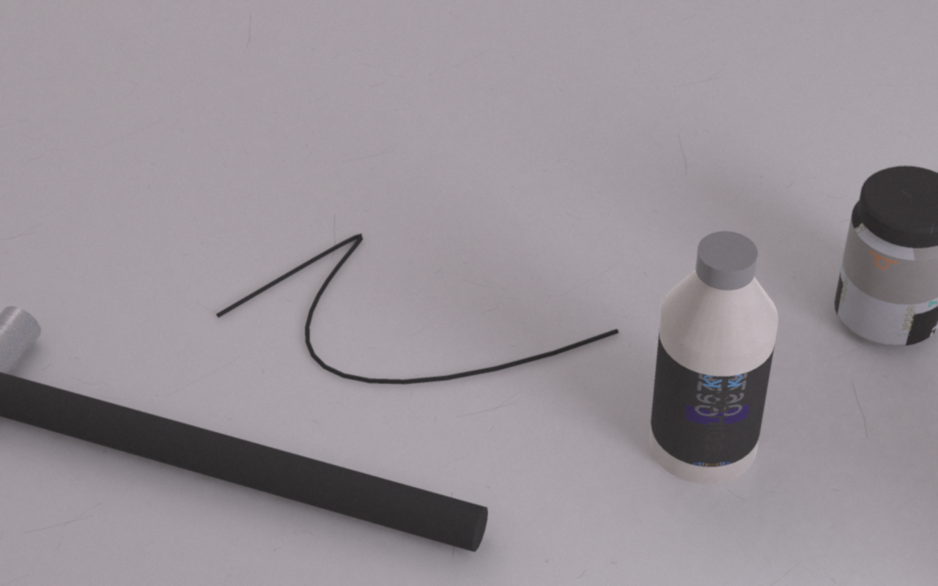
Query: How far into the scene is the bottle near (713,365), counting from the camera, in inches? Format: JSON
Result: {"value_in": 32}
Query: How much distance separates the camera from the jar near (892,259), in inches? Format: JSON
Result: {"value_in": 35}
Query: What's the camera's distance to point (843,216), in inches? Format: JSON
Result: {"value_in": 40}
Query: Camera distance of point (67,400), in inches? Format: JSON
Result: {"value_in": 35}
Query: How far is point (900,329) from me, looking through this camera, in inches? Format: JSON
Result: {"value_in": 36}
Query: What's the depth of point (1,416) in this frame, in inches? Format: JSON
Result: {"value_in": 36}
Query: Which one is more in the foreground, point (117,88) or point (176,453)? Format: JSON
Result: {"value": "point (176,453)"}
